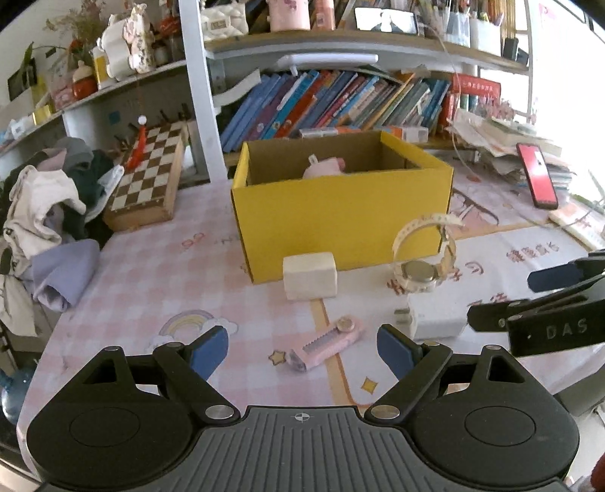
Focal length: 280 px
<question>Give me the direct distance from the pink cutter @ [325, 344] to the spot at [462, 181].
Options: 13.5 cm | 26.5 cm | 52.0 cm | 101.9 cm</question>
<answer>52.0 cm</answer>
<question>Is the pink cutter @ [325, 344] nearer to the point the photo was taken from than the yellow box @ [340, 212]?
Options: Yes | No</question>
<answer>Yes</answer>
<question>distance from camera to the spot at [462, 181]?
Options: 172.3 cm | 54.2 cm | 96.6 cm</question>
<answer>54.2 cm</answer>
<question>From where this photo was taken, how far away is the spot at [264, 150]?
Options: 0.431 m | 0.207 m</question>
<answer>0.431 m</answer>
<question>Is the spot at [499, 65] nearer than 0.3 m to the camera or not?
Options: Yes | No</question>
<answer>No</answer>
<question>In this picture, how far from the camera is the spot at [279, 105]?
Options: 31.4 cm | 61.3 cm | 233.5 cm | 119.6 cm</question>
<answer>61.3 cm</answer>
